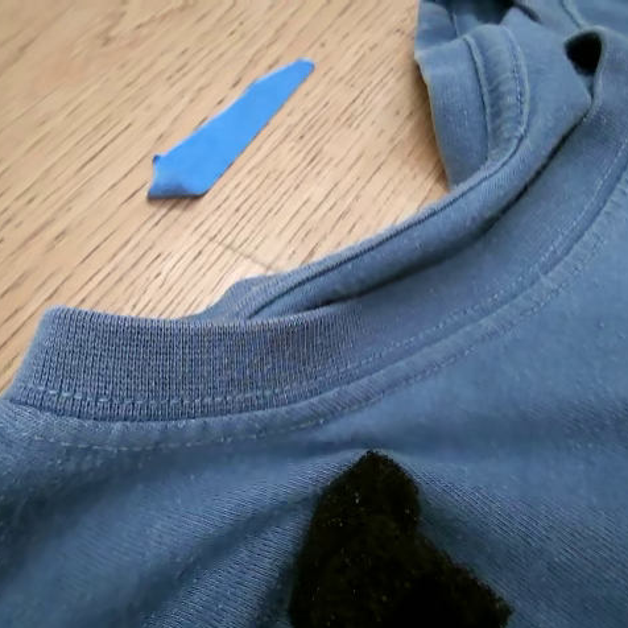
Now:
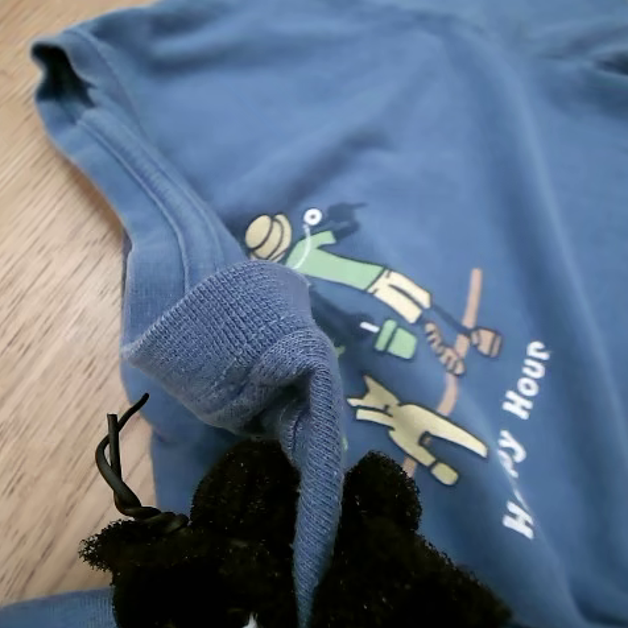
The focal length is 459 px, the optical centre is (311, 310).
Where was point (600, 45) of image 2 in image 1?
out of view
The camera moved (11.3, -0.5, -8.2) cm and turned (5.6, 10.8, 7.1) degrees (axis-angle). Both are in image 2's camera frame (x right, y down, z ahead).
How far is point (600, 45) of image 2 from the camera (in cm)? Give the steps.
Match in image 1: out of view, so can't triangulate
Estimated depth ≈ 22.4 cm
